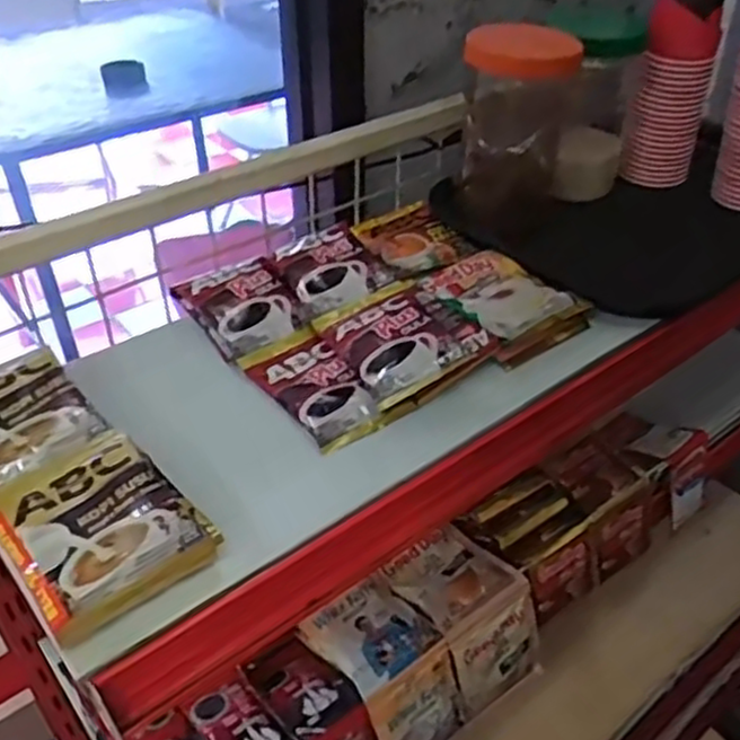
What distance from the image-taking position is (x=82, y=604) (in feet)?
1.269

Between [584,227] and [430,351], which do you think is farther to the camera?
[584,227]

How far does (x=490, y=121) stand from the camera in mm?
678

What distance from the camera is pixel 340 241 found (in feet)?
2.057

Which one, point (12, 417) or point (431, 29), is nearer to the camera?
point (12, 417)

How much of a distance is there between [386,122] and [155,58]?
189.2cm

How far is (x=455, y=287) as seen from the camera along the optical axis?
62.0cm

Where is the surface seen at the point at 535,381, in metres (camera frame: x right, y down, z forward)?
(0.123, 0.009, 0.580)

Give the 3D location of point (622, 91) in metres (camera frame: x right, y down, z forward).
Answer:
(0.240, -0.264, 0.742)

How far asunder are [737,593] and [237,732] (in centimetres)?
80.3

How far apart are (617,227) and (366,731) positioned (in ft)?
1.781

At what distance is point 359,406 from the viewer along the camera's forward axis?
0.521m

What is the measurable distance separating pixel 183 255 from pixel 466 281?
1.632 metres

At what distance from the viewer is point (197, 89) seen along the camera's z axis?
2118 mm

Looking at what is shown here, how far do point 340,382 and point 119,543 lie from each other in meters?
0.187

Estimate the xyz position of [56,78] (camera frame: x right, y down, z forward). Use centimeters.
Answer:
(-83.2, -77.6, 214.2)

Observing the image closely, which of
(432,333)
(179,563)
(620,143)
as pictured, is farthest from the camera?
(620,143)

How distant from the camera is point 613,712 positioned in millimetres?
1183

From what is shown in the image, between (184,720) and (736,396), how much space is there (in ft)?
2.694

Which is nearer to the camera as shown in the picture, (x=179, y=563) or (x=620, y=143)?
(x=179, y=563)

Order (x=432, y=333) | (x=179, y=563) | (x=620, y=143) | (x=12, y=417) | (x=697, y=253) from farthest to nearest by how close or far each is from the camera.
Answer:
(x=697, y=253) > (x=620, y=143) > (x=432, y=333) > (x=12, y=417) > (x=179, y=563)

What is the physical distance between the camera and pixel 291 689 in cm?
60.9

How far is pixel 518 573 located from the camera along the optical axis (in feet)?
2.207
